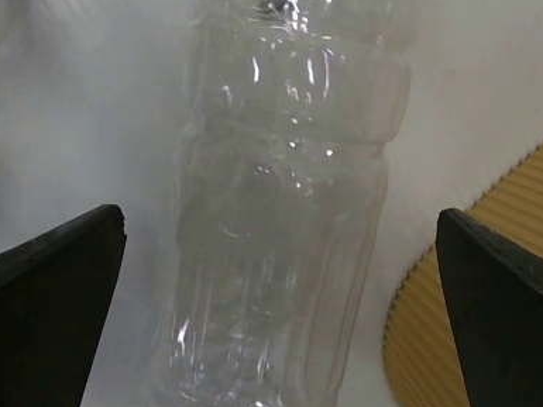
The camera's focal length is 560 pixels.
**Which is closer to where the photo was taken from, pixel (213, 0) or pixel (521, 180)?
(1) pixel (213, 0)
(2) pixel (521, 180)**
(1)

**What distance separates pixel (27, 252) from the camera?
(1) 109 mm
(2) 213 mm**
(1)

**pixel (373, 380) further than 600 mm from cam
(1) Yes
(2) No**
(2)

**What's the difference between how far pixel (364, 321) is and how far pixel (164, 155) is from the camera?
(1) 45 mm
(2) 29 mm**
(1)

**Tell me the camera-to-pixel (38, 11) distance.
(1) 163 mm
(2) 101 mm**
(1)

